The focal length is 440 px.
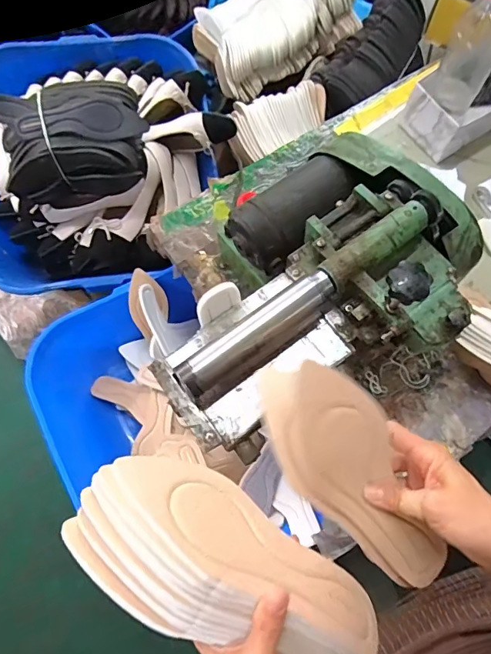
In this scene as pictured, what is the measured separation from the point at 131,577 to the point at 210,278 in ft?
1.690

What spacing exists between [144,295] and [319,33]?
2.790ft

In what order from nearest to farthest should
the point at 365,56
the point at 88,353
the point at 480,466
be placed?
the point at 88,353
the point at 365,56
the point at 480,466

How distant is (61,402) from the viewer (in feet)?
2.849

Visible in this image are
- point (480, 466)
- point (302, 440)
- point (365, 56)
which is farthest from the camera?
point (480, 466)

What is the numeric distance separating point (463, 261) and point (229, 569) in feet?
1.388

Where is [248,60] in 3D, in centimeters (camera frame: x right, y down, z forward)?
(1.0, -66.7, 111.2)

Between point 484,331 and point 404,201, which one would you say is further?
point 484,331

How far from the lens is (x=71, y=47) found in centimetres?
103.7

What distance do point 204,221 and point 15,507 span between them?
1105mm

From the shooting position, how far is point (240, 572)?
0.283 meters

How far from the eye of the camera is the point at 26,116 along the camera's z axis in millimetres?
826

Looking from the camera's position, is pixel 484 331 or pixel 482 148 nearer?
pixel 484 331

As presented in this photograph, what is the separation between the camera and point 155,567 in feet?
0.911

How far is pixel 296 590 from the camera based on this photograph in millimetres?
299

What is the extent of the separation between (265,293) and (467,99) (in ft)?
1.926

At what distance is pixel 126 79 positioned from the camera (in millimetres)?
1018

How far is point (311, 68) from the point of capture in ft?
3.779

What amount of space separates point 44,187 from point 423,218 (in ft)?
2.385

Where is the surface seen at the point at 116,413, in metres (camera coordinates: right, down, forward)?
(-0.278, 0.188, 0.959)

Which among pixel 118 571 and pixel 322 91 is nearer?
pixel 118 571

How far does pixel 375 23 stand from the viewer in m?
1.097

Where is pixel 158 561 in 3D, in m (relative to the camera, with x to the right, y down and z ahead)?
(-0.055, 0.148, 0.277)
